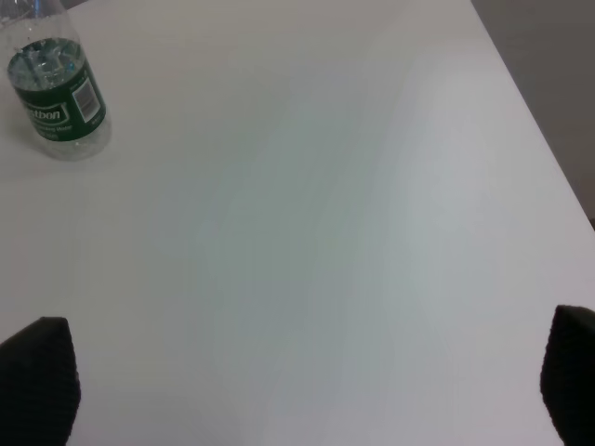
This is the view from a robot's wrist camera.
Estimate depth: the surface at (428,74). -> 20.4 inches.
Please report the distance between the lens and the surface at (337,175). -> 17.6 inches.
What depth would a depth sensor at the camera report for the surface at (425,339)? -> 14.3 inches.
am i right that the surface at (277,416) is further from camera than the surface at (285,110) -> No.
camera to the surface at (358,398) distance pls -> 13.4 inches.
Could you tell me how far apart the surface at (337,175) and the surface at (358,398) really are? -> 7.1 inches.
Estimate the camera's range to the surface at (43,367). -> 4.1 inches.
